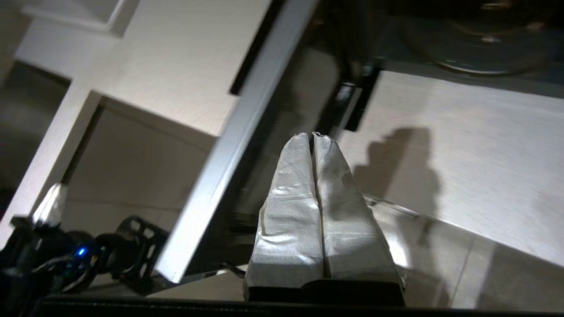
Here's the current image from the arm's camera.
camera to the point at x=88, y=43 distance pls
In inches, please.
35.1in
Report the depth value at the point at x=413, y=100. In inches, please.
19.8in
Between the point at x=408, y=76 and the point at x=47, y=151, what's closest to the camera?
the point at x=408, y=76
